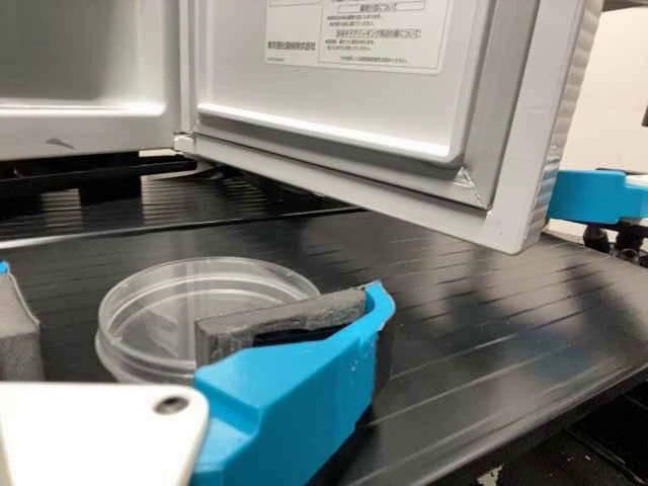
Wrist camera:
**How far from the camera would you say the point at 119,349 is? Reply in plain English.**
The photo places the point at 119,349 at a depth of 0.165 m.

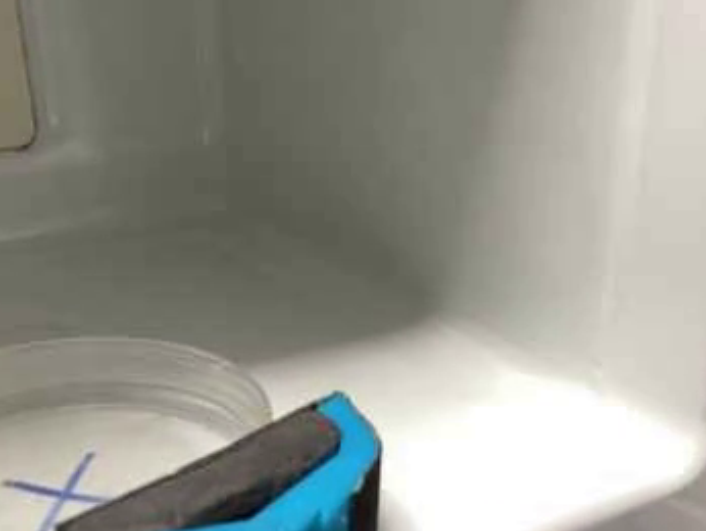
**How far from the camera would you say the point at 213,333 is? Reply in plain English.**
The photo places the point at 213,333 at a depth of 0.298 m.

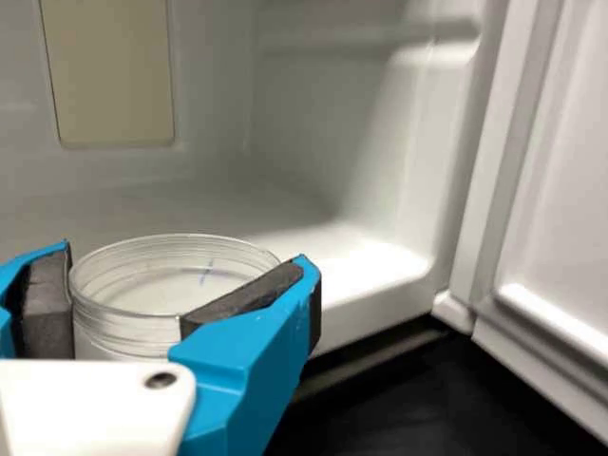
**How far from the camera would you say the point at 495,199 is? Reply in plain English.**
The photo places the point at 495,199 at a depth of 0.240 m.

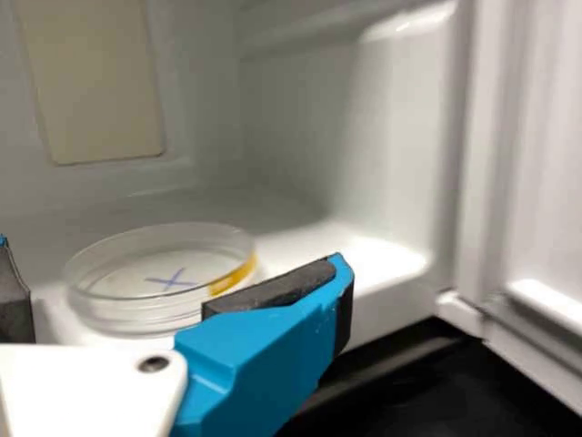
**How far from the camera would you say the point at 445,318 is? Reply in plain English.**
The photo places the point at 445,318 at a depth of 0.249 m.

